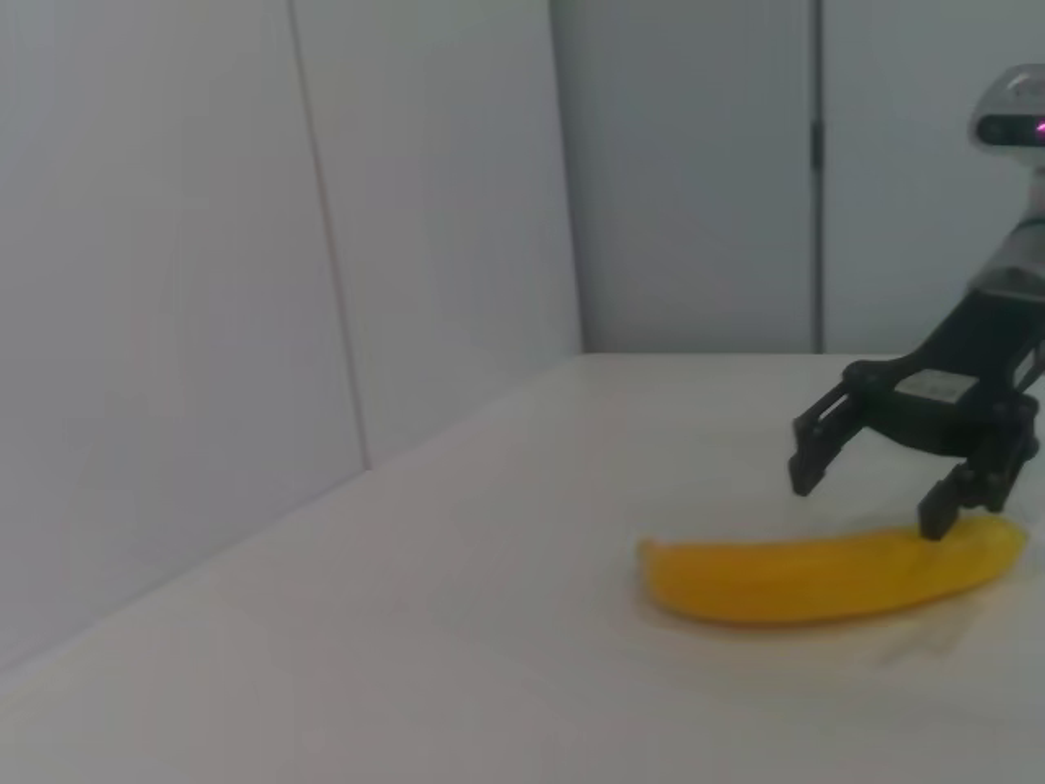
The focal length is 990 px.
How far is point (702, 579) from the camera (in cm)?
46.4
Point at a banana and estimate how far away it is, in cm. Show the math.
Position in the image: (817, 577)
Endpoints: (645, 588), (1016, 560)
Size in pixels = √((1016 − 645)² + (588 − 560)²) = 372 px
True size ≈ 17.7 cm
Distance = focal length × true size ÷ size in pixels = 990 × 17.7 ÷ 372 = 47.1 cm
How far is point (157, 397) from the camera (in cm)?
59.0
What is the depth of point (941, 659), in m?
0.419
